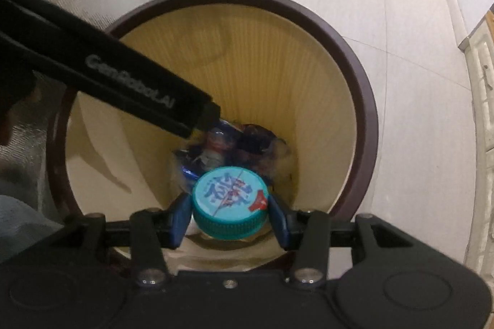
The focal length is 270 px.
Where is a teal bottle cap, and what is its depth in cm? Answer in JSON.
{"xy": [229, 197], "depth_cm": 13.3}
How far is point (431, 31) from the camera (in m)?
0.830
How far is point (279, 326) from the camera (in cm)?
4.1
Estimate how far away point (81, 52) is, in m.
0.088
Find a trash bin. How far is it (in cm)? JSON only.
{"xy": [277, 69], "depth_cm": 28.0}
